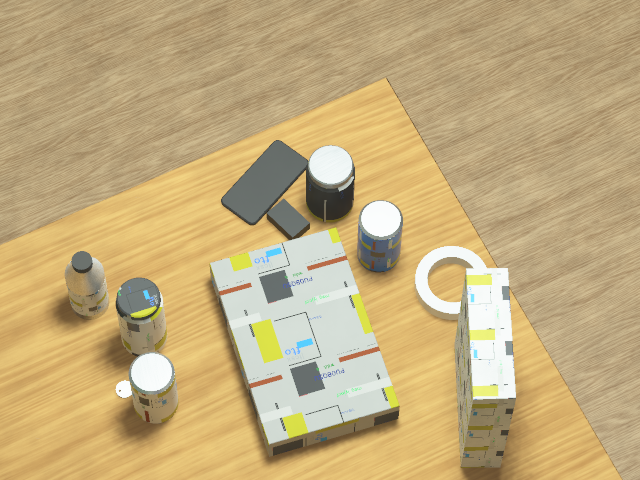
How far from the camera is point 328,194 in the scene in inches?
134.88

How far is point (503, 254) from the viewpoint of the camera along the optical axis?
430.9 centimetres

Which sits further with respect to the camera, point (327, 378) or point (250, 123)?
point (250, 123)

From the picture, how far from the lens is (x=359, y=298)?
11.171ft

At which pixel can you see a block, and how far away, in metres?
(288,220), 3.495 metres

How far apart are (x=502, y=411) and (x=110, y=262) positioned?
0.692m

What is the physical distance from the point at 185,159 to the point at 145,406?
1149mm

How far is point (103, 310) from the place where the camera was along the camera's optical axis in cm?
343.7

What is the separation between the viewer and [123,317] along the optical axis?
3.304 m

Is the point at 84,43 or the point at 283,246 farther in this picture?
the point at 84,43

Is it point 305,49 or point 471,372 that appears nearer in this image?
point 471,372

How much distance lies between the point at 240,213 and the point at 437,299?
1.095 feet

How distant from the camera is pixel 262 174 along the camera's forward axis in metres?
3.543

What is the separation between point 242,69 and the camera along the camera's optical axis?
447.8 cm

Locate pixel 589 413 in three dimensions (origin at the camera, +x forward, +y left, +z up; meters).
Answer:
(4.172, -0.490, -0.315)

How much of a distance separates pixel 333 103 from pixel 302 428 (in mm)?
570

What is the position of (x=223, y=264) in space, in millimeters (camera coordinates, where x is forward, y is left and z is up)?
(3427, 144, -37)

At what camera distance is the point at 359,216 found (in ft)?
11.122

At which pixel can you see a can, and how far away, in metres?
(379,236), 3.373 metres
